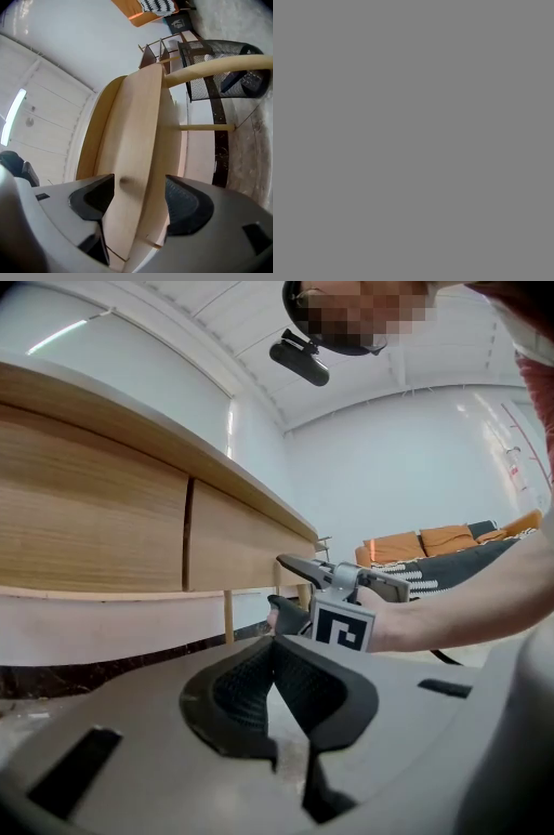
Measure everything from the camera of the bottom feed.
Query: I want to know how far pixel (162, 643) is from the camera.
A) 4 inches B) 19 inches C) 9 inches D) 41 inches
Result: B) 19 inches
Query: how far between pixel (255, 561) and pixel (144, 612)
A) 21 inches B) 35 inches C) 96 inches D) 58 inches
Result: A) 21 inches
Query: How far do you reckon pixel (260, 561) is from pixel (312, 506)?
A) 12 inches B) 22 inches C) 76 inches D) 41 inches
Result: C) 76 inches
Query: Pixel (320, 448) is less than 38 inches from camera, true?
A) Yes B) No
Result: B) No
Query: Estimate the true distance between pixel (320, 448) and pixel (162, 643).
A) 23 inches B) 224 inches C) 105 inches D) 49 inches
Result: C) 105 inches
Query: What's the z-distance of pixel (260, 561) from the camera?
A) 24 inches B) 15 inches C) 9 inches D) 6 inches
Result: C) 9 inches
